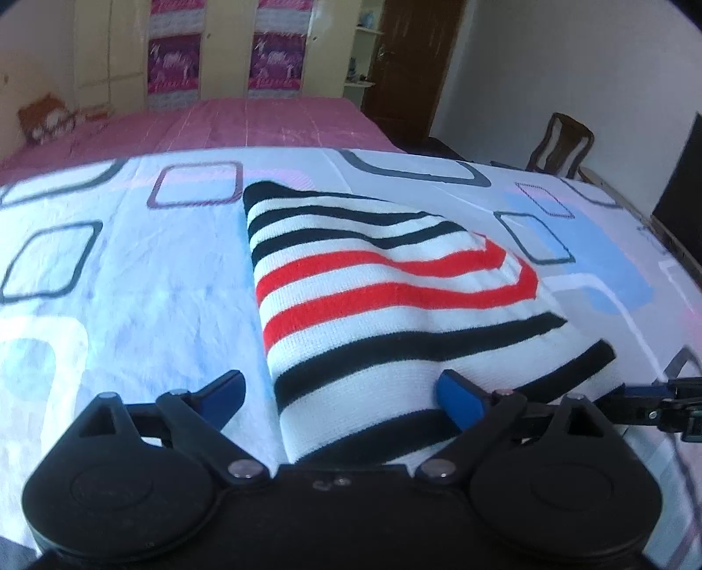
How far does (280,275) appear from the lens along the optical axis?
19.3 centimetres

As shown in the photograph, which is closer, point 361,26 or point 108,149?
point 108,149

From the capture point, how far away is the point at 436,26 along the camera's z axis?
7.279 feet

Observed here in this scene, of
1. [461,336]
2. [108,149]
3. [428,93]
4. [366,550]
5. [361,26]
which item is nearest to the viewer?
[366,550]

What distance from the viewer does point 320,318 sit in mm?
171

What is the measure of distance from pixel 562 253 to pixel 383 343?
1.270 feet

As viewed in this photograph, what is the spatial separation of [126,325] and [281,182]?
0.834 ft

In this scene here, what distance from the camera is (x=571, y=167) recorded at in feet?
5.57

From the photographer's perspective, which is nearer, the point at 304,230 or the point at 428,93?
the point at 304,230

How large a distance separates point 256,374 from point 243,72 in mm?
2392

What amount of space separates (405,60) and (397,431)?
3299mm

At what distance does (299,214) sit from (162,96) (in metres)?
2.35

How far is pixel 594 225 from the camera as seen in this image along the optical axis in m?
0.52

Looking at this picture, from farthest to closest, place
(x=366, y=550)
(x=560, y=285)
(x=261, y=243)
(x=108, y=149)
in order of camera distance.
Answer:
(x=108, y=149)
(x=560, y=285)
(x=261, y=243)
(x=366, y=550)

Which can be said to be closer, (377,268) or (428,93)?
(377,268)

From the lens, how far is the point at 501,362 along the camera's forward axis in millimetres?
180

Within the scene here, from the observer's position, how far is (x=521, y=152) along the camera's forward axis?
2.14 m

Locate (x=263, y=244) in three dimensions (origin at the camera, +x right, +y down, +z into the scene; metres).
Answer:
(-0.054, -0.036, 0.217)

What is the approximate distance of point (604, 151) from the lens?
143.8 centimetres

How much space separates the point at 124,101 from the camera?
160.3 centimetres

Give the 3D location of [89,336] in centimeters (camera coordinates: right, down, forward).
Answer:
(-17.9, 2.8, 17.7)

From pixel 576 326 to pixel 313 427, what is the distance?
0.31 m

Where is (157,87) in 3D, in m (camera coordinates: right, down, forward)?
(-1.293, -1.462, 1.648)
